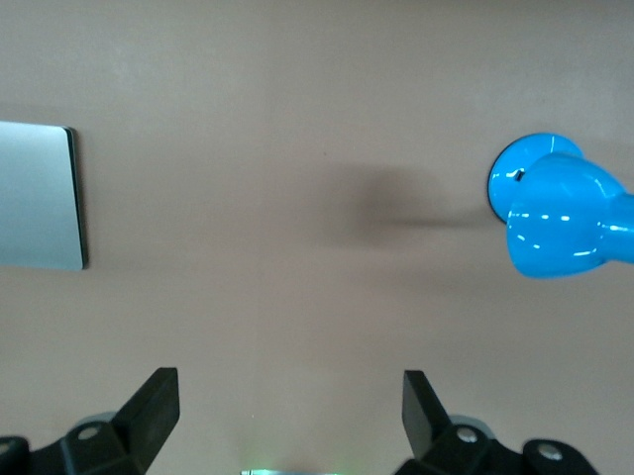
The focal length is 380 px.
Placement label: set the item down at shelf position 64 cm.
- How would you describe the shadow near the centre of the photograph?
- The shadow is soft and blurred at its edges.
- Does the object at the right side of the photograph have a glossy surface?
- Yes, it is glossy.
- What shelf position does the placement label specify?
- The label specifies a shelf position of 64 cm.
- Tell me if the laptop at pixel (x=40, y=196) is nearer to the camera than 400 mm.
- No.
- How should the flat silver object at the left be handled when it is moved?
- Hold it by its edges and keep it level.
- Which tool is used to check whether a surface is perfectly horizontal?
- A spirit level.
